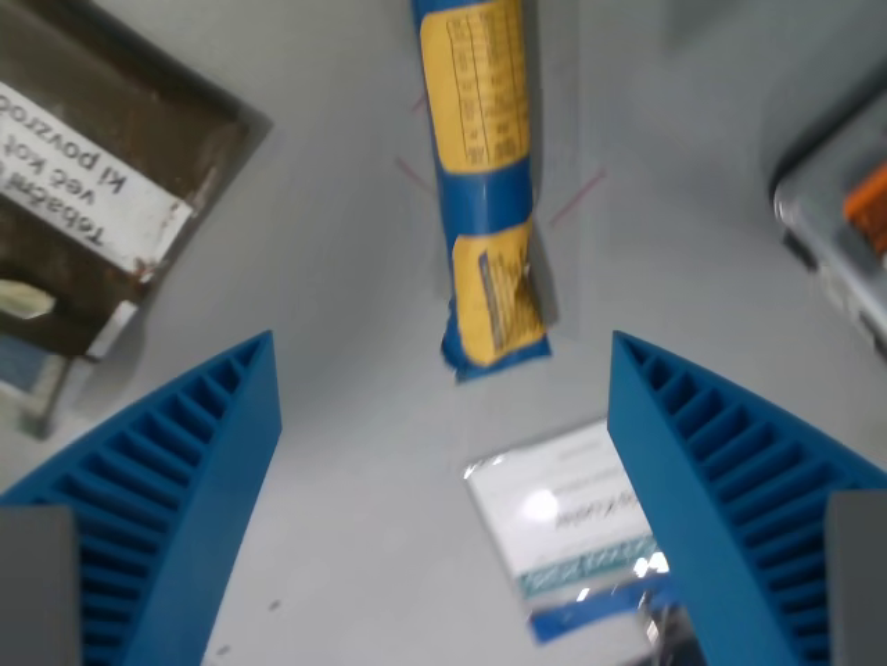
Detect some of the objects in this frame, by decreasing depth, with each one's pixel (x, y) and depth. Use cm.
1. gray plastic case: [810, 199]; 28.9 cm
2. blue and yellow tube: [474, 68]; 26.0 cm

